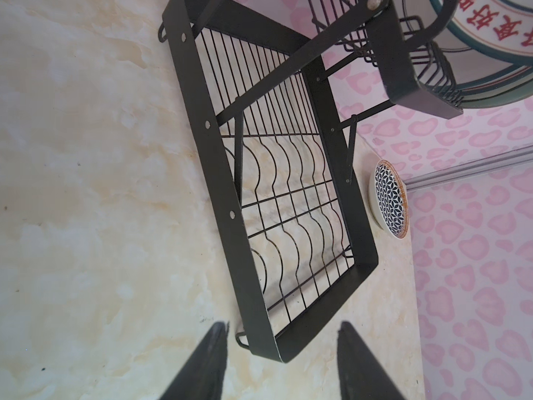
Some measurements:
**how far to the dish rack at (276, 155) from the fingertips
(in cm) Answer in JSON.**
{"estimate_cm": 33.0}

